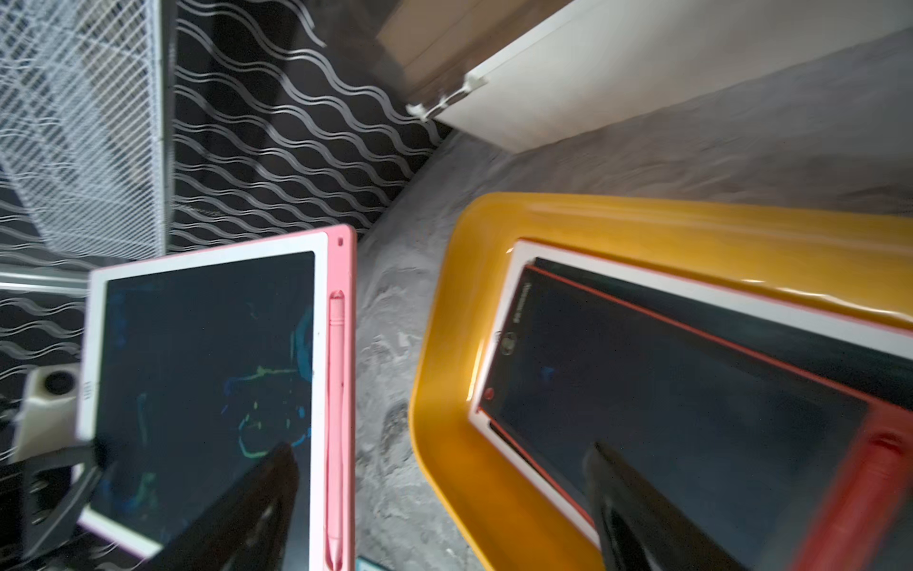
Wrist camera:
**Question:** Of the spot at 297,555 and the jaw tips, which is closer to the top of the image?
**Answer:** The jaw tips

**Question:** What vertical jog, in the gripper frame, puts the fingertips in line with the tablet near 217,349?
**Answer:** Down: 0.053 m

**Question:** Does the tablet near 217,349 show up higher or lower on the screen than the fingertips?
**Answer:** Higher

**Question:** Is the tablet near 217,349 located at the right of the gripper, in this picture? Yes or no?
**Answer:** No

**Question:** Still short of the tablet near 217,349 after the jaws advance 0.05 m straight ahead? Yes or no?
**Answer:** Yes

